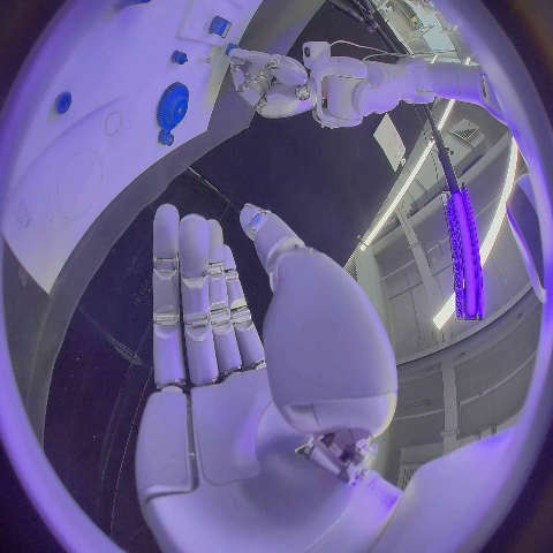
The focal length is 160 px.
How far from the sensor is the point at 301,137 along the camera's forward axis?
30.76 inches

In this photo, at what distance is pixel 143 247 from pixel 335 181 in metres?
1.15

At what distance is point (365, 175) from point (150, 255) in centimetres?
136.2

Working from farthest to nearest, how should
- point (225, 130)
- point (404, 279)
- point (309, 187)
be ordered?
point (404, 279)
point (309, 187)
point (225, 130)

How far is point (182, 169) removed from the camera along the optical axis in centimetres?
30.5

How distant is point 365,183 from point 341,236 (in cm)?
36.4

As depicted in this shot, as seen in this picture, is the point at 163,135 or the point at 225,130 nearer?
the point at 163,135

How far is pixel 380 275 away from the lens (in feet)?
7.98

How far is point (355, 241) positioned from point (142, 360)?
142.7cm

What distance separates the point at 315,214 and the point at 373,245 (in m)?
2.20

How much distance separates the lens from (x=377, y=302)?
1989 mm

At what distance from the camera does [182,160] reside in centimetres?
28.2

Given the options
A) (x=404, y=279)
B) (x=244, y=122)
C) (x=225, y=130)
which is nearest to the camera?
(x=225, y=130)

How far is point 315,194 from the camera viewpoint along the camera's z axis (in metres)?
0.93

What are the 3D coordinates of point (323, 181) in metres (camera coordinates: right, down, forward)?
(0.334, -0.489, 0.900)

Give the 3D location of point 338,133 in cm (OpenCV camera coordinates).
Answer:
(42.5, -72.9, 77.4)

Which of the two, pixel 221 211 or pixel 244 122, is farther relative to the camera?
pixel 221 211

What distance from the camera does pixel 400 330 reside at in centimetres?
188.6

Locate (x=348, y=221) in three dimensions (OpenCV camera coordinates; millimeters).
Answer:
(559, -315, 1018)

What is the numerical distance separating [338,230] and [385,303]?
194.1 cm

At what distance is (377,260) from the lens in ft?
8.23

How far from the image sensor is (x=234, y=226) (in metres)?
0.87

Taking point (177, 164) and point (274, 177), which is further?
point (274, 177)
